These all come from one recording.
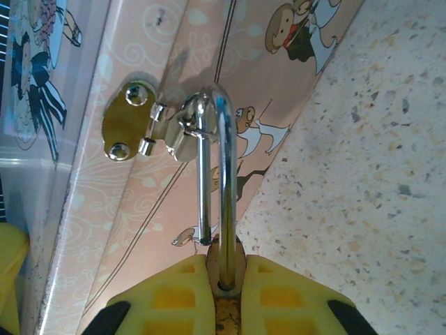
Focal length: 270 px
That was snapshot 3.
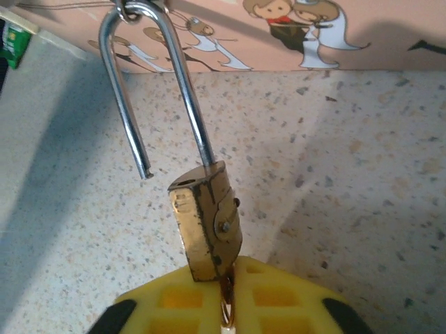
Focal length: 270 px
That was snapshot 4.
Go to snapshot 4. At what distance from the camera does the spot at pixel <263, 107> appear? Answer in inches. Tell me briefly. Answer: 4.4 in, roughly.
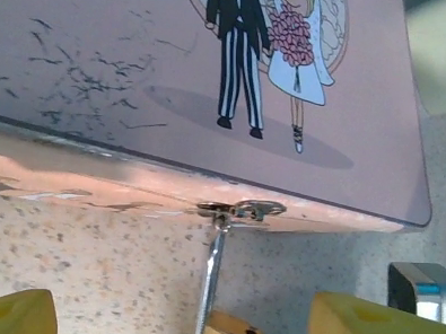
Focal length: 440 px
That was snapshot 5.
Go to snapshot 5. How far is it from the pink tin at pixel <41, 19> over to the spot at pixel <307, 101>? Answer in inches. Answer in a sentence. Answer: They're about 4.3 in apart.
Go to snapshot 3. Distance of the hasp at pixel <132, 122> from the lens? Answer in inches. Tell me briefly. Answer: 2.7 in or so.
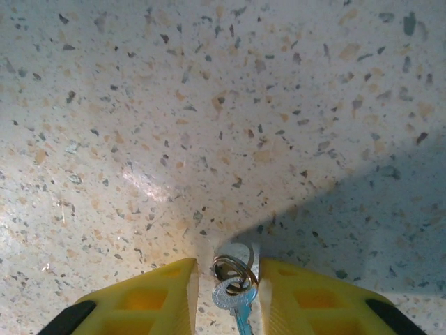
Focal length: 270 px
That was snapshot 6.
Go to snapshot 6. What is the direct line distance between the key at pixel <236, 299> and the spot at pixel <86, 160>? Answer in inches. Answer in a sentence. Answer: That's roughly 2.8 in.
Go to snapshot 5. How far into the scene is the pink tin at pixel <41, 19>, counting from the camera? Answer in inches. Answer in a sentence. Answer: The camera is 4.1 in from the pink tin at pixel <41, 19>.
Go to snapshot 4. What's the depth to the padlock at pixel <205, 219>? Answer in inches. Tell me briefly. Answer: Looks like 2.7 in.
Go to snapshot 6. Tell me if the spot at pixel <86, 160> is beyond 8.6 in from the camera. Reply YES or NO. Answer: NO
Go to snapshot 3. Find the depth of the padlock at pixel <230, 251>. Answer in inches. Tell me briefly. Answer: Estimated at 2.8 in.
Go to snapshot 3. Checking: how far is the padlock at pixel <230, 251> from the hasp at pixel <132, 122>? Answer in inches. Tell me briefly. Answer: Around 1.7 in.
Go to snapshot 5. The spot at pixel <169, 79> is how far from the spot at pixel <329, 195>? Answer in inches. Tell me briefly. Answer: Looks like 3.3 in.
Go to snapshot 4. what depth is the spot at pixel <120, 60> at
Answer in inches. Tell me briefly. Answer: Approximately 6.6 in.
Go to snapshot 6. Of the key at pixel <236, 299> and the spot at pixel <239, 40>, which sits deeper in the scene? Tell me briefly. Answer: the key at pixel <236, 299>
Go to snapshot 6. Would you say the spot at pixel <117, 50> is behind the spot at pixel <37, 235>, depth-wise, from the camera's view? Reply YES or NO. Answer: NO
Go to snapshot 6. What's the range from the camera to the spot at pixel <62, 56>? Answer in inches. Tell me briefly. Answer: Close to 3.2 in.
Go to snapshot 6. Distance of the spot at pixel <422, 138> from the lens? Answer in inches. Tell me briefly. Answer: 2.9 in.
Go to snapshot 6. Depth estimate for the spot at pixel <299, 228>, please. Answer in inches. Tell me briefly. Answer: About 3.4 in from the camera.
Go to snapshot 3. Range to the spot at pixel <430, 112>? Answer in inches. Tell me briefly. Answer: 3.4 in or so.
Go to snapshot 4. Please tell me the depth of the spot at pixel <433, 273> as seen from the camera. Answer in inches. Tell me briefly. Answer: Depth: 2.6 in.
